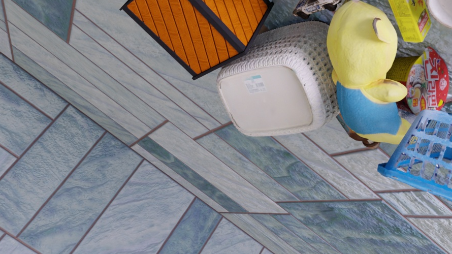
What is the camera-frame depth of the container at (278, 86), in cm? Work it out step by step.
Opposite edges: (217, 86), (334, 86)
Physical size parallel to the image plane: about 21.0 cm
Apparent size = 334 - 217 = 117 px
Focal length: about 470 px
Depth = focal length * physical size / apparent size = 470 * 21.0 / 117 = 84.4 cm
